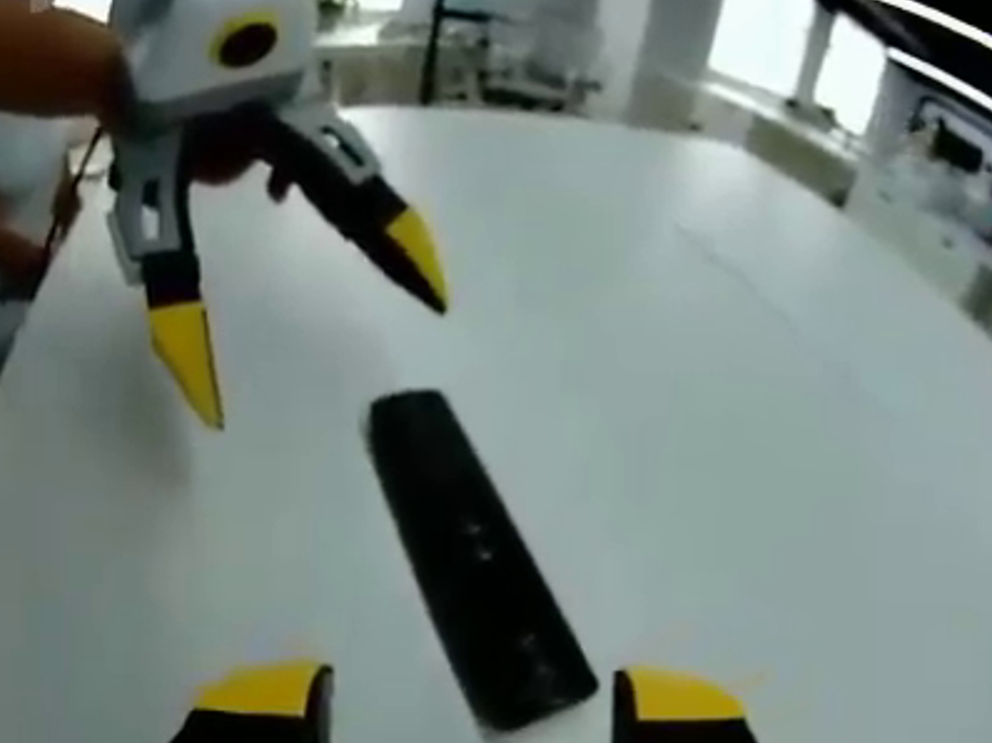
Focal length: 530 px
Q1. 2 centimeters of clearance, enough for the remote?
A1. no

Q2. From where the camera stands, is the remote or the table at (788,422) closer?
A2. the remote

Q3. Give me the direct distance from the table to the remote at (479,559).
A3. ~22.4 centimeters

